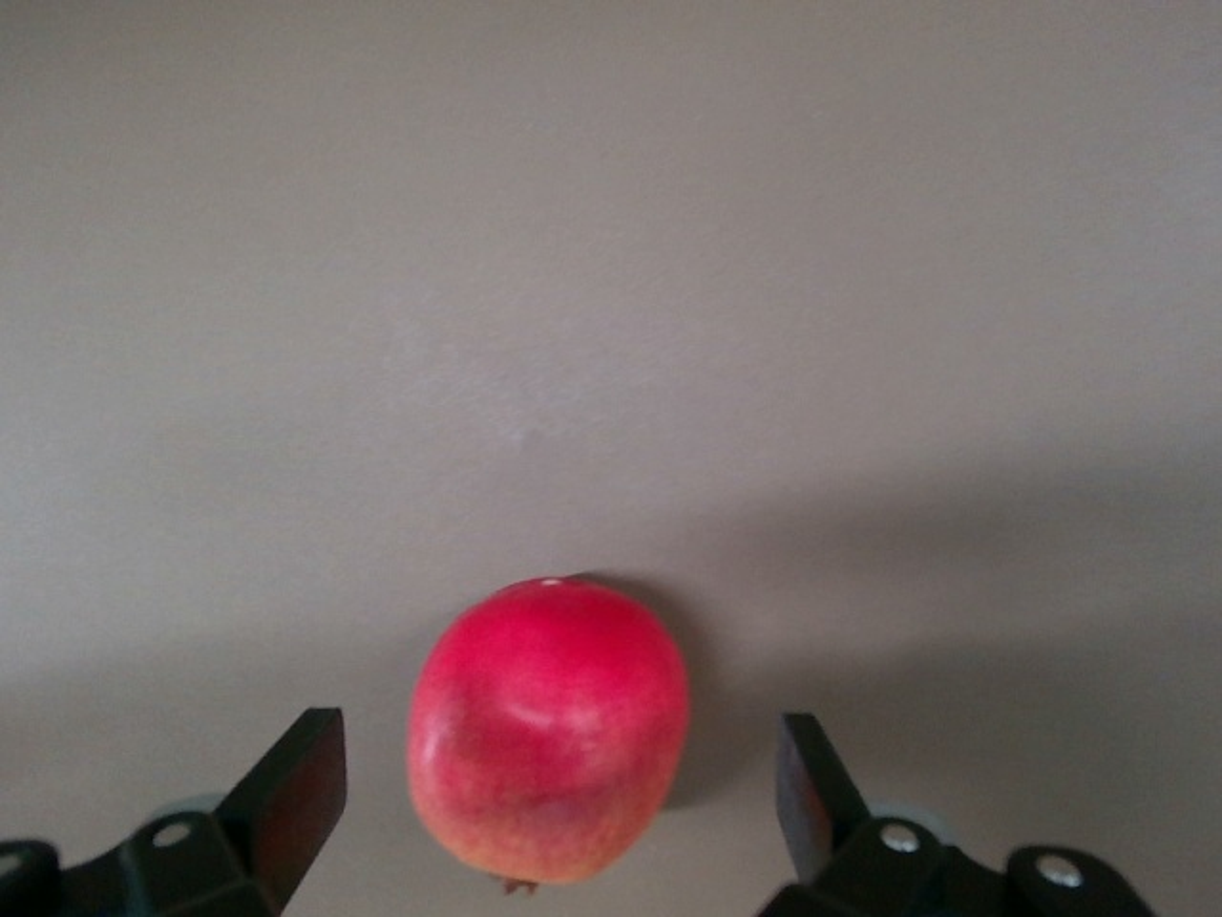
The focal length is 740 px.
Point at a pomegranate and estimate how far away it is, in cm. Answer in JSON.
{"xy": [548, 702], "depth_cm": 17.2}
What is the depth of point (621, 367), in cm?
23.8
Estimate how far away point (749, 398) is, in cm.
23.1
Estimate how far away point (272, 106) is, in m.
0.259
